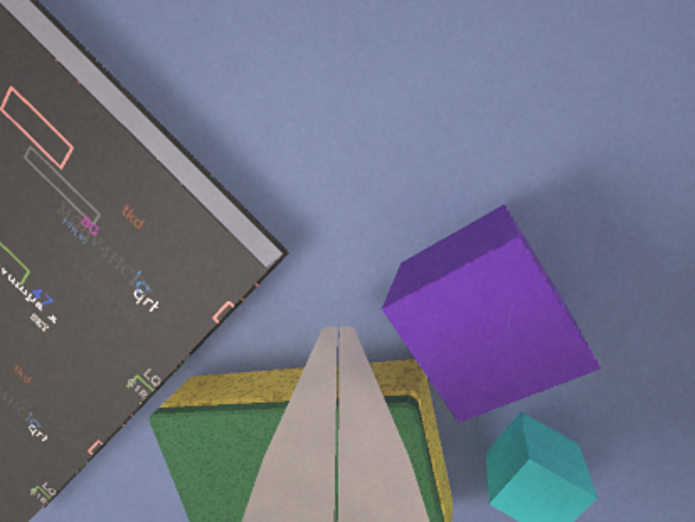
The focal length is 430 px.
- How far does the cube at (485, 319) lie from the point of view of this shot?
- 4in
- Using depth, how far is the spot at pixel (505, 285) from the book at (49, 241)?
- 6in
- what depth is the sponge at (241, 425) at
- 6in
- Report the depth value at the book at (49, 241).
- 6in
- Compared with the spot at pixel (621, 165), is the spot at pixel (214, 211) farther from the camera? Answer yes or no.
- yes
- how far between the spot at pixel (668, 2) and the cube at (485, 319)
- 4in
